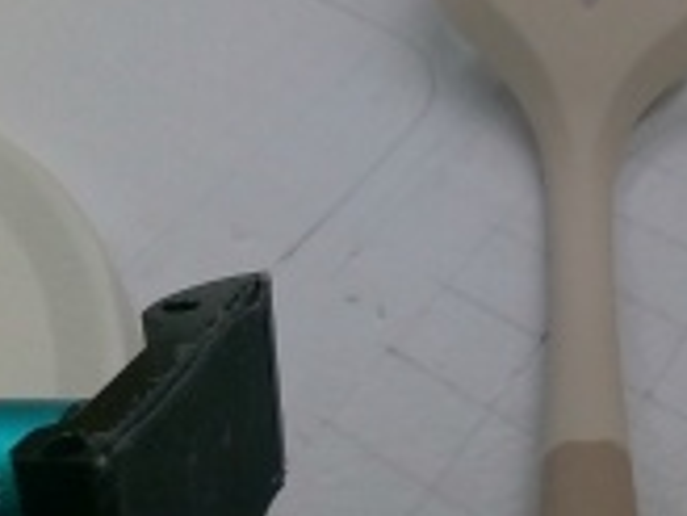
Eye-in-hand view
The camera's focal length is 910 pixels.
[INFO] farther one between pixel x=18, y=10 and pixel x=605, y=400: Pixel x=18, y=10
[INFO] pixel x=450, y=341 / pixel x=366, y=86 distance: 3.2 in
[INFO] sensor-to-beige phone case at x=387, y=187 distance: No beige phone case in view
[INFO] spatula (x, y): x=580, y=203
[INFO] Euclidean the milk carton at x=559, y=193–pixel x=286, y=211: Can't see any milk carton
